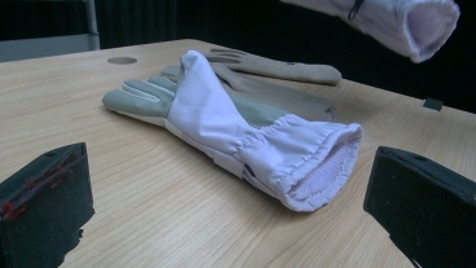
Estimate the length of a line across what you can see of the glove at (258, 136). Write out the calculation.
Physical size ≈ 20.2 cm
Edge pixels: (153, 89), (347, 177)
Size in the image = √((347 − 153)² + (177 − 89)²) = 213 px
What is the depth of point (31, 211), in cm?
6.0
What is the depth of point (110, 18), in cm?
107.6
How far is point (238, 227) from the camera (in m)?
0.17
